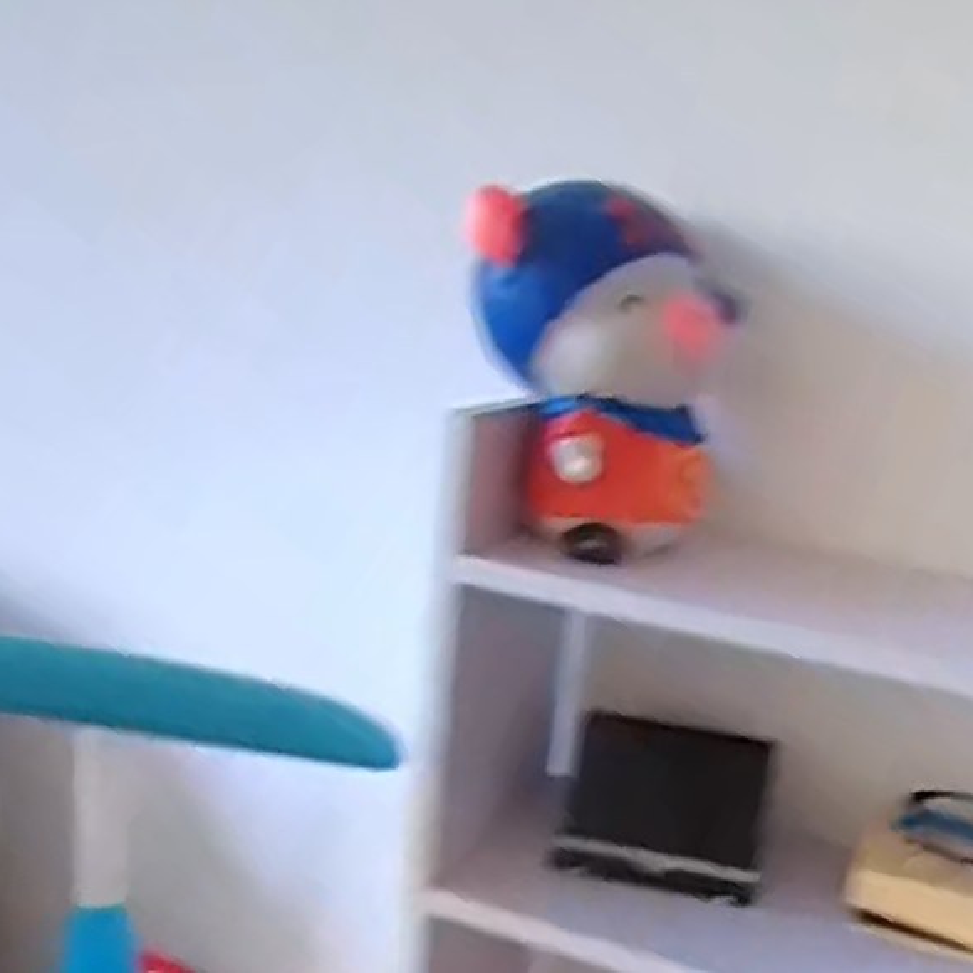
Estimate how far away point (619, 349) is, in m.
0.526
